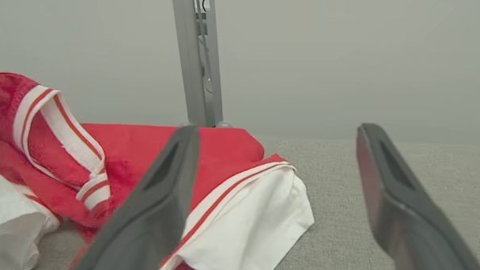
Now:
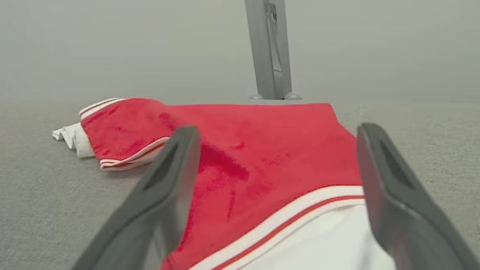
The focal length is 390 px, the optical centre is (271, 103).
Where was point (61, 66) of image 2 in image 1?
out of view
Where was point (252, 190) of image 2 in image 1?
hidden
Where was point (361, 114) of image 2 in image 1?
[280, 149]
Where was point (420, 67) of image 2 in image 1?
[346, 98]
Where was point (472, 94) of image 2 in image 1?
[393, 125]
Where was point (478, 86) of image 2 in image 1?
[398, 118]
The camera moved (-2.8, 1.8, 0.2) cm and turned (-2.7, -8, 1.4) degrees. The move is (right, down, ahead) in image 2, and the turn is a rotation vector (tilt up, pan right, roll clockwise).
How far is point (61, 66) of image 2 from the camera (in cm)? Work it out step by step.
Match in image 1: out of view, so can't triangulate
Depth by eye ≈ 89.3 cm
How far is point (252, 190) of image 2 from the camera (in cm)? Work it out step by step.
Match in image 1: hidden, so can't triangulate
Depth by eye ≈ 25.9 cm
